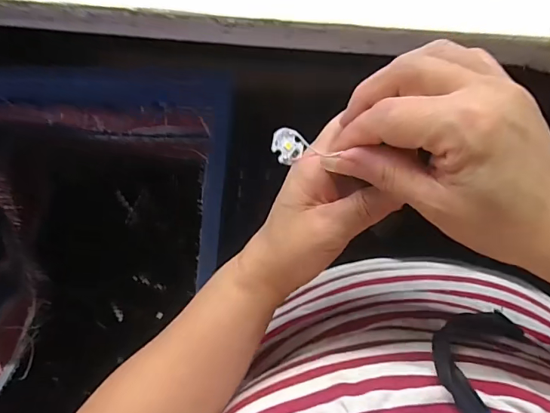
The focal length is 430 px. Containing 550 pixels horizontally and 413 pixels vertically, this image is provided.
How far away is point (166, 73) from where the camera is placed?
22.46 inches

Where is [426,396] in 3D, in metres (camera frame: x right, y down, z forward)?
(0.087, 0.108, 0.231)

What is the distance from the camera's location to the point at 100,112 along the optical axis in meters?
0.647

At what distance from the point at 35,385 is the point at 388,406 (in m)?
0.799

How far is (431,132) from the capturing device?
6.85 inches

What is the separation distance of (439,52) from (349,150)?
0.060 metres

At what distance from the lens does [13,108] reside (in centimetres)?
66.3

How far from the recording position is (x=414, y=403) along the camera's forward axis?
0.758 feet

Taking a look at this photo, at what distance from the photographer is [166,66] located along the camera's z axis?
566mm

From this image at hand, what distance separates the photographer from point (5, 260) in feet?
2.922

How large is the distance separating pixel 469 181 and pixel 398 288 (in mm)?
180

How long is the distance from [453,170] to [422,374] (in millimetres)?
131

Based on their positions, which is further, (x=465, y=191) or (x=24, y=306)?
(x=24, y=306)

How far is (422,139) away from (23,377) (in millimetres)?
870

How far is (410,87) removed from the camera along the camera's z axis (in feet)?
0.628

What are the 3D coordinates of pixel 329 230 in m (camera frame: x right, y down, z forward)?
(0.030, 0.013, 0.226)

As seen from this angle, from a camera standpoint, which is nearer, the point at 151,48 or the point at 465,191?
the point at 465,191

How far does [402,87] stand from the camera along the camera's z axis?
0.194 meters

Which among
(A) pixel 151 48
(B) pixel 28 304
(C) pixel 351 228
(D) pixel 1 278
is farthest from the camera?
(D) pixel 1 278

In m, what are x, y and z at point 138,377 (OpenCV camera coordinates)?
(-0.089, 0.113, 0.280)

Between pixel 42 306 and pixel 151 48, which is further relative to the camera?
pixel 42 306

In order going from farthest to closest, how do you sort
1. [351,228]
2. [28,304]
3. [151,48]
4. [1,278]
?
1. [1,278]
2. [28,304]
3. [151,48]
4. [351,228]

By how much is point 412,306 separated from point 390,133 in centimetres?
17.3
